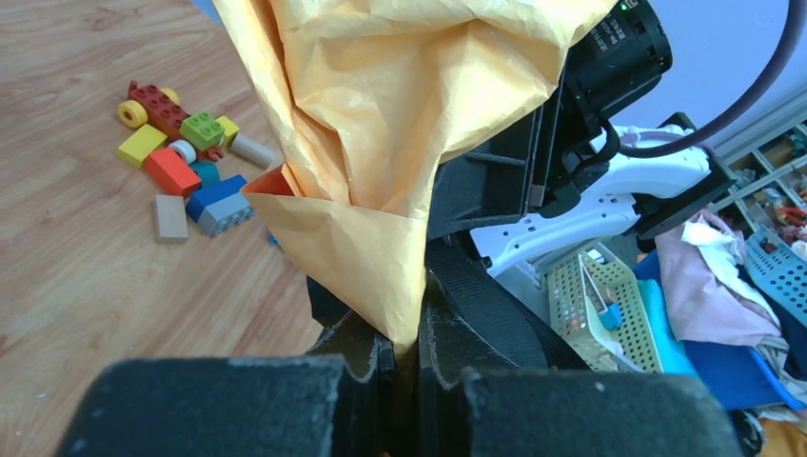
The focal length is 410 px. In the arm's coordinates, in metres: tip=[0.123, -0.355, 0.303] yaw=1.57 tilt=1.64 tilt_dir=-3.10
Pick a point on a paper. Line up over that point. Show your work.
Paper: at (393, 80)
Where the gripper would land: below the image
Offset right in the image: about -0.046 m
Offset up in the image: about -0.001 m
Image right, in the arm's axes = (cos(yaw), sin(yaw)) = (cos(1.57), sin(1.57)) = (0.001, 1.000)
Image up, in the arm's axes = (-sin(yaw), cos(yaw)) = (-1.000, 0.001)
Move = offset right * image right + offset up * image up = -0.046 * (0.001, 1.000) + (-0.001) * (-1.000, 0.001) = (0.001, -0.046) m
Target = tip + move = (0.123, -0.355) + (0.001, -0.046) = (0.124, -0.401) m
Distance to move = sqrt(0.001^2 + (-0.046)^2) = 0.046 m
Lined up before the move (within 0.02 m)? 0.046 >= 0.02, so no
